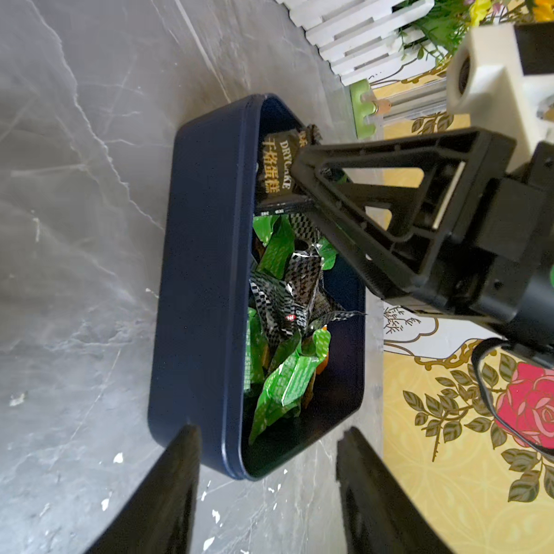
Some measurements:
Distance of the dark blue storage box at (204,280) from the lens in cm? Leave out the unit. Answer: 15
Which way, and how far, should the hand shift sideways to be centered on the dark blue storage box at (204,280) in cm? Answer: left: 3
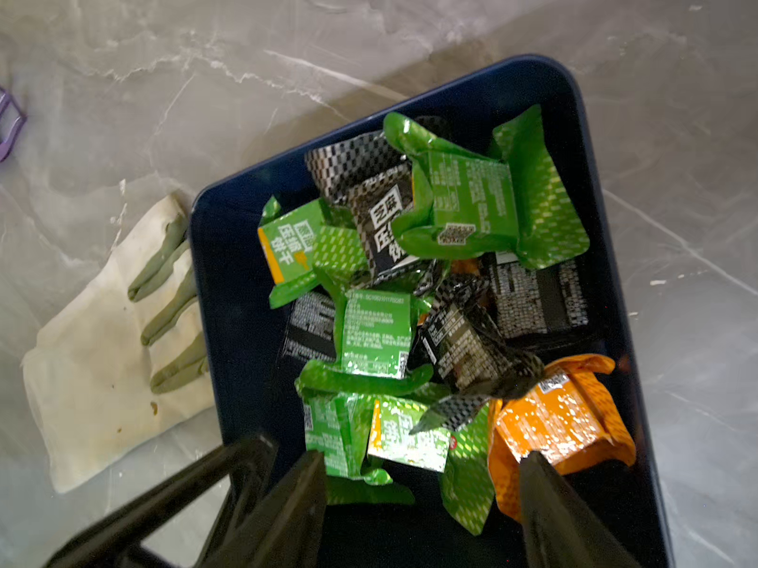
Distance of the QR code at (453,237) from the lens in cm? Leave out the unit. Answer: 13
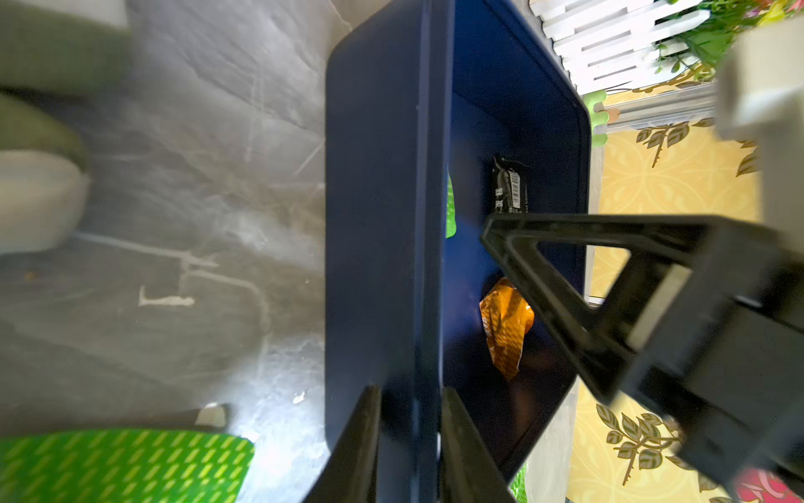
Distance of the black packet at (509,182) from the lens in cm? Leave out the unit. Answer: 21
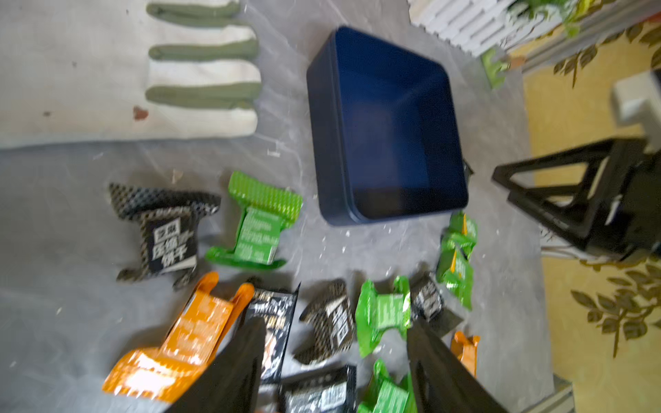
Distance of the black packet at (320,392) from the lens in cm? Leave out the unit. Answer: 21
